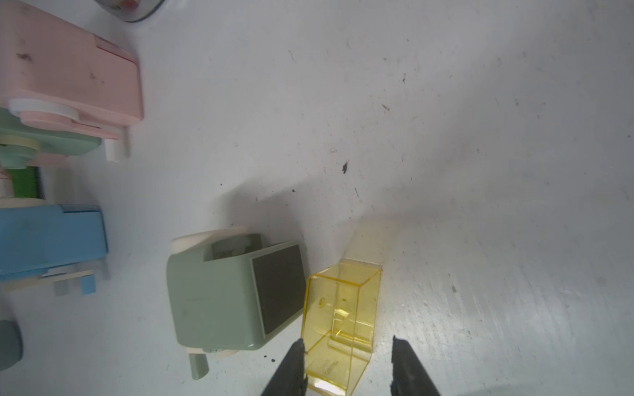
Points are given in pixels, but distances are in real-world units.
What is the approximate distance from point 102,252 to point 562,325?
0.392 meters

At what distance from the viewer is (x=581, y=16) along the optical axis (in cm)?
10.8

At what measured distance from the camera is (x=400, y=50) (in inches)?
5.61

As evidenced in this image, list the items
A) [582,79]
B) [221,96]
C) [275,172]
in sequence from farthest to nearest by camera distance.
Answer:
[221,96], [275,172], [582,79]

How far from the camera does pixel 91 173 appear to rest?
0.285m

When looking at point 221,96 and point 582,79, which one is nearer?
point 582,79

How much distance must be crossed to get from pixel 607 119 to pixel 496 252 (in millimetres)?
73

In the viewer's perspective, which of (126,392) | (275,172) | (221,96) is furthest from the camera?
(126,392)

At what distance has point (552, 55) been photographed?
113 mm

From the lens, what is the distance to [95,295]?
292 mm

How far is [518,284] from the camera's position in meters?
0.119

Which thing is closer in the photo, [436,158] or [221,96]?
[436,158]

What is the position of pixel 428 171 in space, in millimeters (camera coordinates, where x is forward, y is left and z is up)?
(137, -65, 14)

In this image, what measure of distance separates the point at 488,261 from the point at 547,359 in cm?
5.2

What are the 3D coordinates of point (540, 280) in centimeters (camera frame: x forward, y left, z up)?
(11.5, -11.3, -3.9)

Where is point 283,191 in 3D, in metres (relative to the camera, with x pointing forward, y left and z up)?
(0.178, 0.023, 0.004)

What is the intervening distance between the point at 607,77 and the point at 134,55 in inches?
13.60

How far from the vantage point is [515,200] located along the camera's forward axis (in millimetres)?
119

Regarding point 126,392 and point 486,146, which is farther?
point 126,392

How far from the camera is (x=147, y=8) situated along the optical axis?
0.765ft

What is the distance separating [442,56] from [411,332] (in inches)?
5.91

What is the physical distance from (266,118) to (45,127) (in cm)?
19.6

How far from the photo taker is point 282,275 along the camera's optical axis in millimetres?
149
